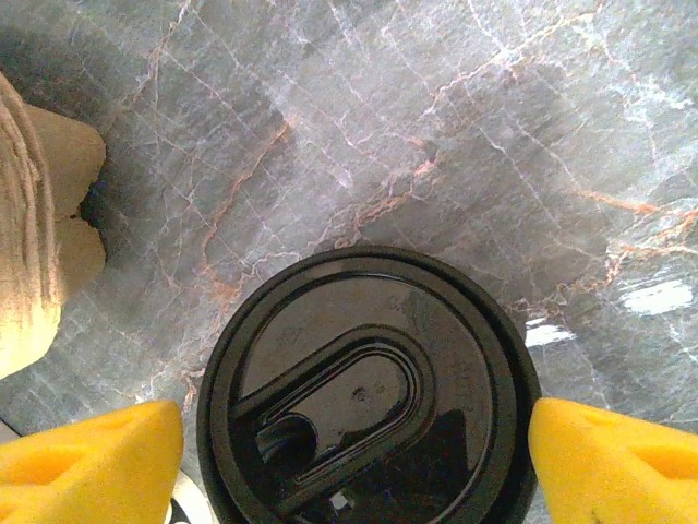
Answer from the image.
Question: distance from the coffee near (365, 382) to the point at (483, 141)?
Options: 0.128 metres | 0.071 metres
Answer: 0.071 metres

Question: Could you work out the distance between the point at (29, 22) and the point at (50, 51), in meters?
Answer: 0.011 metres.

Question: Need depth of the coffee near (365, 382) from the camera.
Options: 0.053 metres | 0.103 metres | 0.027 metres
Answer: 0.103 metres

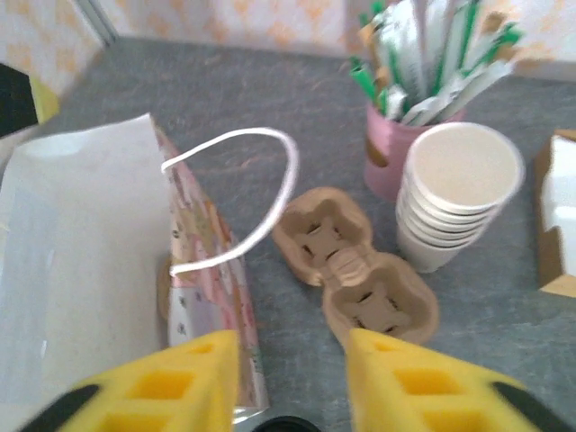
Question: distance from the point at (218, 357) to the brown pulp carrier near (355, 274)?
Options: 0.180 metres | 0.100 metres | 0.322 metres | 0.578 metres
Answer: 0.322 metres

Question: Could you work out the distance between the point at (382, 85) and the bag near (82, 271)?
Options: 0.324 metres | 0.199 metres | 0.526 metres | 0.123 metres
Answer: 0.324 metres

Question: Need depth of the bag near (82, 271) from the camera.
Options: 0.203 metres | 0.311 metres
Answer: 0.311 metres

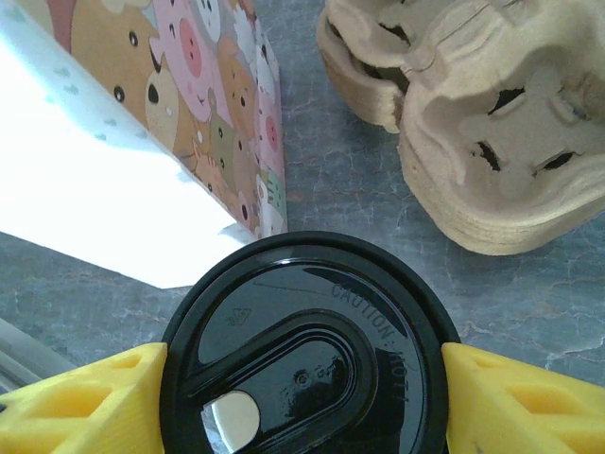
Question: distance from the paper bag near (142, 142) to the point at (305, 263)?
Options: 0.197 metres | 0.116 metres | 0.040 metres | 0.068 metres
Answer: 0.068 metres

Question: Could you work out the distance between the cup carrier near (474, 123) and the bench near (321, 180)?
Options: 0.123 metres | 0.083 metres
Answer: 0.123 metres

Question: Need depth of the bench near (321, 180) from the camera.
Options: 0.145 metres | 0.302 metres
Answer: 0.302 metres

